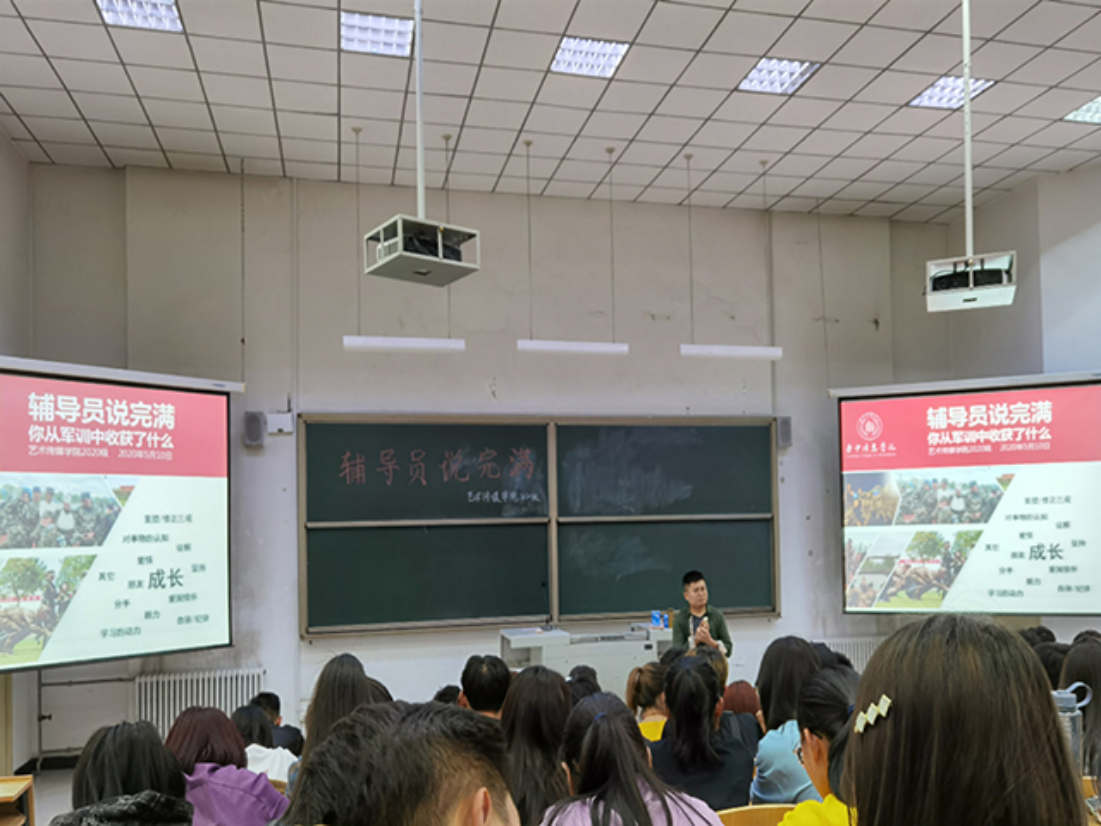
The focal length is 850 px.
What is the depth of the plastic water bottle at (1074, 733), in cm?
167.1
